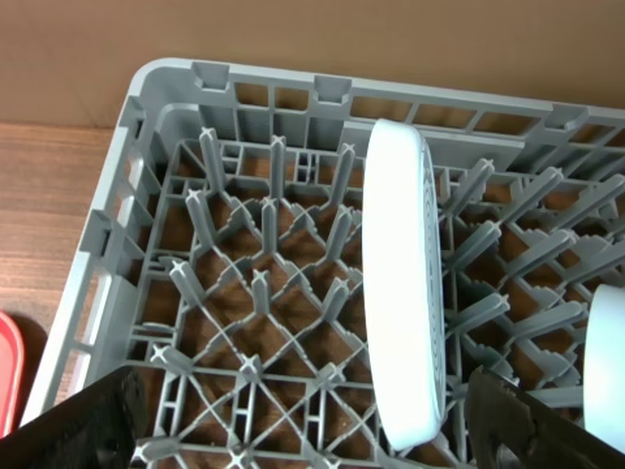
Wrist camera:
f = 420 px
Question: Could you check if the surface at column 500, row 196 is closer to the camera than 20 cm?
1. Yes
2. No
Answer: 2

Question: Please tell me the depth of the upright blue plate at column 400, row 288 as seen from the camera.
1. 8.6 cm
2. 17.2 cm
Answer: 2

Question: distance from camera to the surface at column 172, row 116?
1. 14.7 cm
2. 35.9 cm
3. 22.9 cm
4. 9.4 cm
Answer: 2

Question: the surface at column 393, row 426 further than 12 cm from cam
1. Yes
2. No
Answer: 1

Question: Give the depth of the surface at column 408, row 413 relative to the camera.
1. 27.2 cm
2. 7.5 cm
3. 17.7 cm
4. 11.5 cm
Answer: 3

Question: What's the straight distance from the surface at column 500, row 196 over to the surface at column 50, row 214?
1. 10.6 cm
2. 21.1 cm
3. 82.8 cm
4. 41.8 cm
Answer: 4

